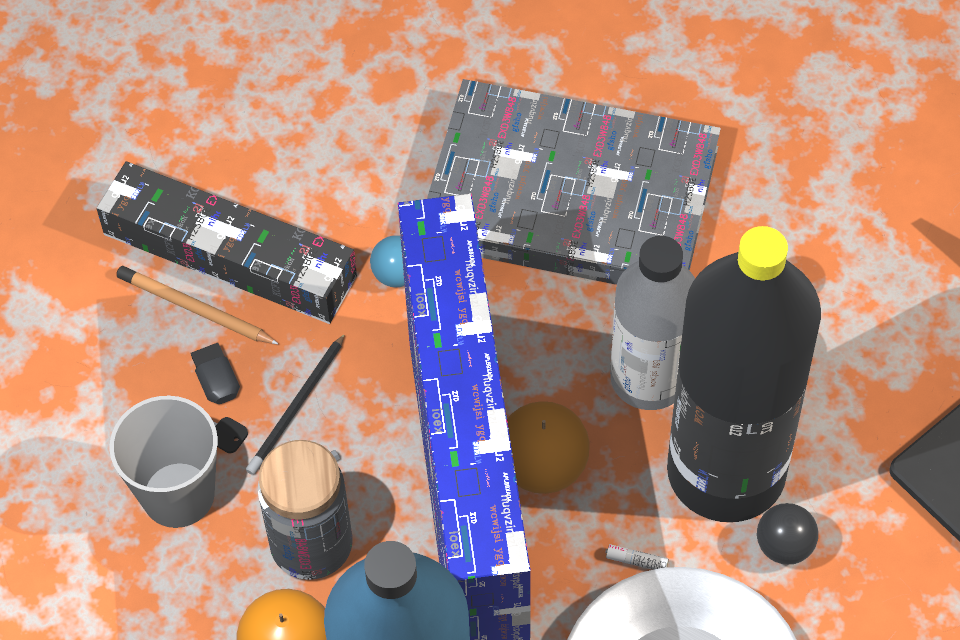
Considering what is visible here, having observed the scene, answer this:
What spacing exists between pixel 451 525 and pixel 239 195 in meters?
0.46

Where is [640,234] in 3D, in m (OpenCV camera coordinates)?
(0.123, -0.065, 1.833)

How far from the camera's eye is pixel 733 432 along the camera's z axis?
5.311 feet

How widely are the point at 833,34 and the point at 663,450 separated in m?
0.41

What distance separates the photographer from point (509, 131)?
1882mm

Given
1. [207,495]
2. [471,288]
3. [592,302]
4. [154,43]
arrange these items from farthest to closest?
[154,43] > [592,302] > [207,495] > [471,288]

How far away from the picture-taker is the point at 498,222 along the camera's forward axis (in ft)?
6.04

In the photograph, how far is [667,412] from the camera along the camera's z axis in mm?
1787

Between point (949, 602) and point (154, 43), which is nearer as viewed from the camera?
point (949, 602)

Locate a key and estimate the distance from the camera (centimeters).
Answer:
[229,434], 178.0 centimeters

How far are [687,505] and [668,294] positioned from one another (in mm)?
173

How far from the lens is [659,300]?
166.8 cm

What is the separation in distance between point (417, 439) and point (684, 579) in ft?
0.75

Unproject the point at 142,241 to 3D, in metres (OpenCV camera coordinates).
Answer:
(-0.260, -0.061, 1.851)

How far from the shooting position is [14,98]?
1.94m

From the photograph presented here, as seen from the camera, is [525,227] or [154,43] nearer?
[525,227]

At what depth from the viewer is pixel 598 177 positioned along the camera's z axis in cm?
186.0

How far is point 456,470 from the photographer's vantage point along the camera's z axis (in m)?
1.54
